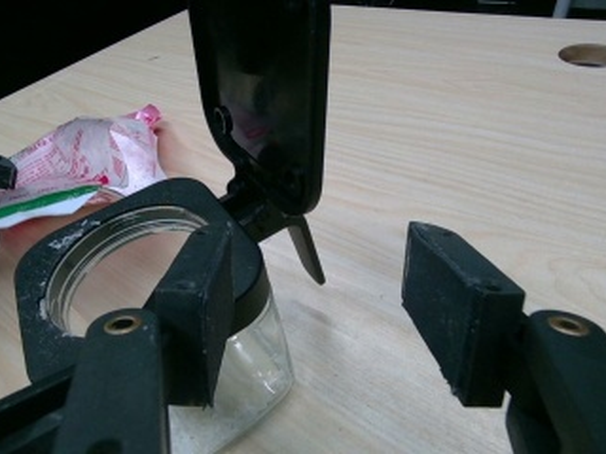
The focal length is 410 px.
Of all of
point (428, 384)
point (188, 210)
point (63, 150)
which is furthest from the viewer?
point (63, 150)

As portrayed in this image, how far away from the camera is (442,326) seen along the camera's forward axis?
8.2 centimetres

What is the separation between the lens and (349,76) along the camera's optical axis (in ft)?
1.295

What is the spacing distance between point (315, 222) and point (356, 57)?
0.245 meters

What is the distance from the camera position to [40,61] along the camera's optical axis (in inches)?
39.99

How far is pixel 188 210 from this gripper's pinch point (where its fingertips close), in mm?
60

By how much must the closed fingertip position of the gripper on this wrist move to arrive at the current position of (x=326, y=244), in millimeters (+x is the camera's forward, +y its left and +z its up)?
(128, -10, -4)

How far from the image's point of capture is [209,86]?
148 mm

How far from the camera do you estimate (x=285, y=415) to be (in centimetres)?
17.4

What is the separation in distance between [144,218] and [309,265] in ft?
0.237

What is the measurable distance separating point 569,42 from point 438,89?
14.7 cm

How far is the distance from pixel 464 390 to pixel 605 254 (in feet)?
0.610

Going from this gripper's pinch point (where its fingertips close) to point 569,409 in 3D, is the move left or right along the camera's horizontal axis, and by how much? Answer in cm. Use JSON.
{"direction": "right", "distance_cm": 3.0}

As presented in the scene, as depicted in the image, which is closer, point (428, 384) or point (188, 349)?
point (188, 349)

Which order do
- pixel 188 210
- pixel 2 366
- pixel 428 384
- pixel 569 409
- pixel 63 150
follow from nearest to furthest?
pixel 569 409 < pixel 188 210 < pixel 428 384 < pixel 2 366 < pixel 63 150

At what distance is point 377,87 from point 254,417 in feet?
0.984

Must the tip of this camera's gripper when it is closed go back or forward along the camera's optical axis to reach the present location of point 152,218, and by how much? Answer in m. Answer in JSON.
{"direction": "forward", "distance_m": 0.044}

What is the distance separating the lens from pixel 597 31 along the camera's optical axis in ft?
1.319

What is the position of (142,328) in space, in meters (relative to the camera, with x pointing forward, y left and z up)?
(0.065, 0.026, -0.016)

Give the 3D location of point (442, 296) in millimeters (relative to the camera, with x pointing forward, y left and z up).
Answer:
(82, -27, -14)

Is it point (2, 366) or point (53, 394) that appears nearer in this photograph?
point (53, 394)

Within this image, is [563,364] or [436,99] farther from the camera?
[436,99]

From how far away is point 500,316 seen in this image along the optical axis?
0.072 meters

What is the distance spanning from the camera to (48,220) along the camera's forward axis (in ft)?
0.954

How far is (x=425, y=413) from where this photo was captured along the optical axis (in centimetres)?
16.8

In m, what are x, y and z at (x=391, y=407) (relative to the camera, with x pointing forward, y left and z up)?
(0.171, -0.036, -0.075)

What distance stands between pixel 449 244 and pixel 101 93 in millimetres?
460
